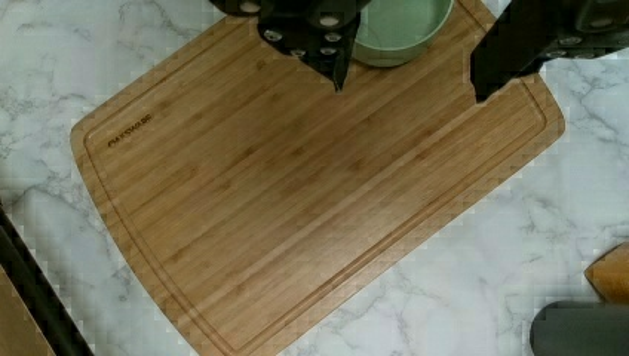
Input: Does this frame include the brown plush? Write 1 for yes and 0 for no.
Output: 0
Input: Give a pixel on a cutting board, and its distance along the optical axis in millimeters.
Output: [297, 200], 435mm
